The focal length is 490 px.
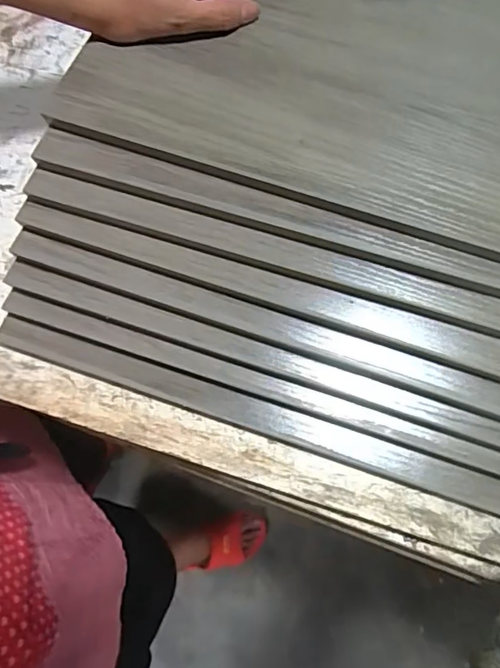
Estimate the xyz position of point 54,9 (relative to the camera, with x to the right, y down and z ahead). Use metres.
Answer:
(-0.121, -0.201, 0.289)

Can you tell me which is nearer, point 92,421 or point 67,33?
point 92,421

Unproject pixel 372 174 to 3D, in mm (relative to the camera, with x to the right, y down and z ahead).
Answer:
(75, -98, 279)

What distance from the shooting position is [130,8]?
28.9 cm

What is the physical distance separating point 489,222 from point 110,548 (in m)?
0.593

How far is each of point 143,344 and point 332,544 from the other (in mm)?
1015

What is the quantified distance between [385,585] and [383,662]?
13.8 centimetres

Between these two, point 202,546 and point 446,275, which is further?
point 202,546

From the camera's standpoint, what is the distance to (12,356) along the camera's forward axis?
1.220 feet

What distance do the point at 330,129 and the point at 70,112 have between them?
163 mm

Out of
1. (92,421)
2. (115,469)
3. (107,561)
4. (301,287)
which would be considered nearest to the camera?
(301,287)

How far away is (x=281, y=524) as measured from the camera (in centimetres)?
123.8

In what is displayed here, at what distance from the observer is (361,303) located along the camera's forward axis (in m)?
0.302

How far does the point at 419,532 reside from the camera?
0.328 meters

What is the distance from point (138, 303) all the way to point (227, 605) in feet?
3.434

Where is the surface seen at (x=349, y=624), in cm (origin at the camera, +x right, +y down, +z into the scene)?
(22.3, 61.4, 114.4)

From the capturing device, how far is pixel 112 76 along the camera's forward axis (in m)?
0.309

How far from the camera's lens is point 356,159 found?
28.4 centimetres

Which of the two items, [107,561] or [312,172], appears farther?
[107,561]

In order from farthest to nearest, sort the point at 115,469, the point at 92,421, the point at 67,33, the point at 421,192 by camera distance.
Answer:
1. the point at 115,469
2. the point at 67,33
3. the point at 92,421
4. the point at 421,192

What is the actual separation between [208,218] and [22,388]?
0.579 ft

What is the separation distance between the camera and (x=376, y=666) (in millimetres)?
1115

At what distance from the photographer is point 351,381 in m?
0.318
